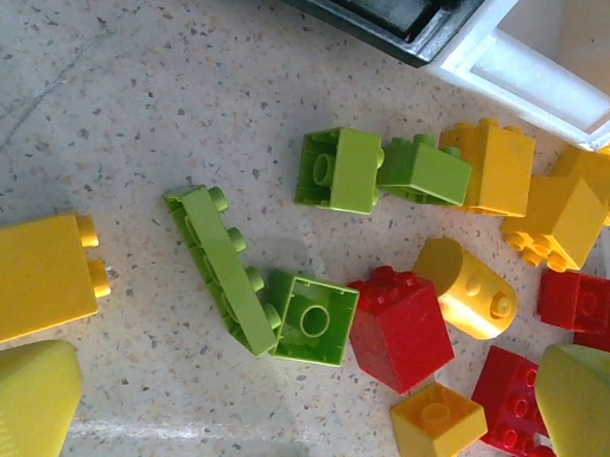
Question: Where is the square green brick at pixel (341, 158) left-right relative to the gripper fingers, and how far?
Answer: Right: 1.2 cm.

Question: Where is the yellow brick at pixel (6, 283) left-right relative to the gripper fingers, and how far?
A. left: 8.5 cm B. right: 8.5 cm
Answer: A. left: 8.5 cm

Question: How far is the yellow brick at pixel (6, 283) beyond where the jaws currently end, along the gripper axis?
A. 2.1 cm B. 3.5 cm
Answer: B. 3.5 cm

Question: Is the square green brick at pixel (341, 158) beyond where the jaws end up after a 18 cm advance along their pointing direction?
A. Yes B. No
Answer: B. No

Question: Tool frame: the square green brick at pixel (341, 158)'s up/down offset from the tool axis?
Answer: Up: 0.6 cm.

